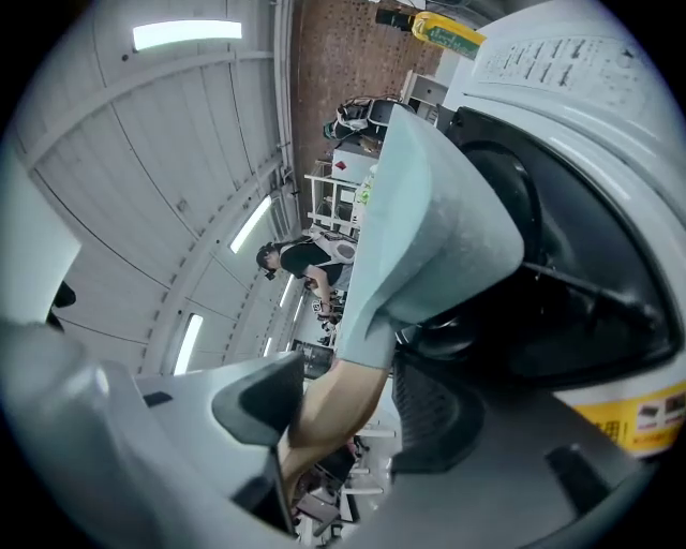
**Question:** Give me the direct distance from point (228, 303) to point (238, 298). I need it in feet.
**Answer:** 1.1

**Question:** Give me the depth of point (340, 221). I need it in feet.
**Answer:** 11.3

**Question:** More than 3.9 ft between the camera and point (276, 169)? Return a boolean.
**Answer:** True

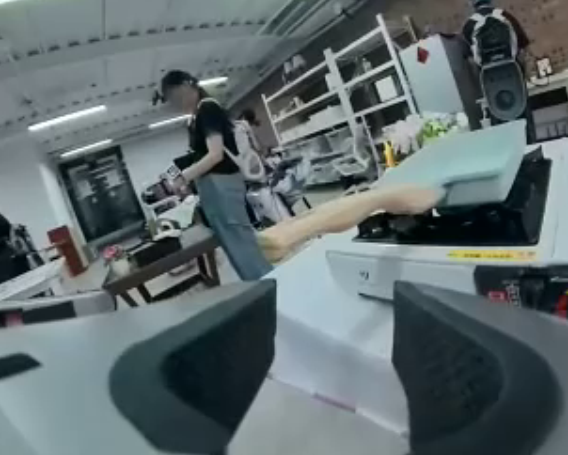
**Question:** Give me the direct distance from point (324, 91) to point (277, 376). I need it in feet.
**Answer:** 14.1

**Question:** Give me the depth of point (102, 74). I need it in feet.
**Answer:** 11.4

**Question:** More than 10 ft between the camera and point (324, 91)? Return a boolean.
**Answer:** True

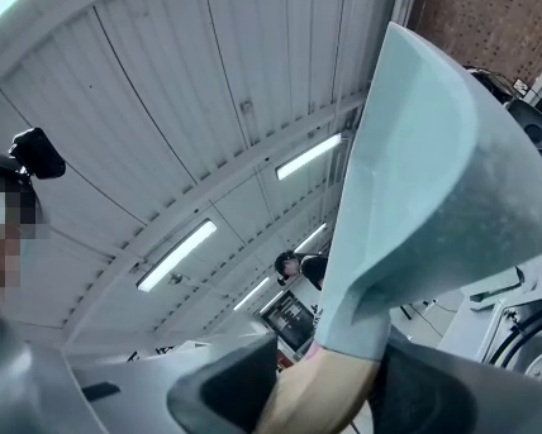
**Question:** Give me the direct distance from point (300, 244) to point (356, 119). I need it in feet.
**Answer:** 10.2

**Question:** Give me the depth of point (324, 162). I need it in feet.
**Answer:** 12.5

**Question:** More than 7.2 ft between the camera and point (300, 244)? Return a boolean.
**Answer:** True

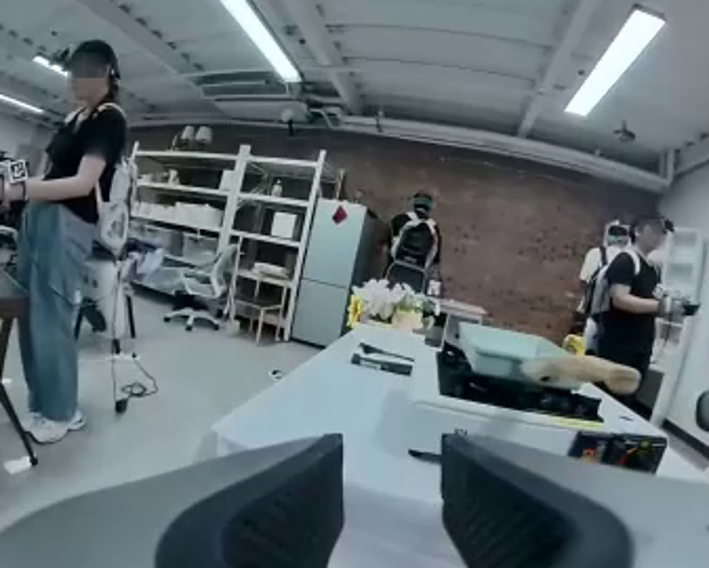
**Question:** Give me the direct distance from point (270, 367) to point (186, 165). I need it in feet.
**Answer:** 9.9

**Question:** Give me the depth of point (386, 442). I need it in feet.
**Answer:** 1.2

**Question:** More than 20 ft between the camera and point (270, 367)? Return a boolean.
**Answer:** False

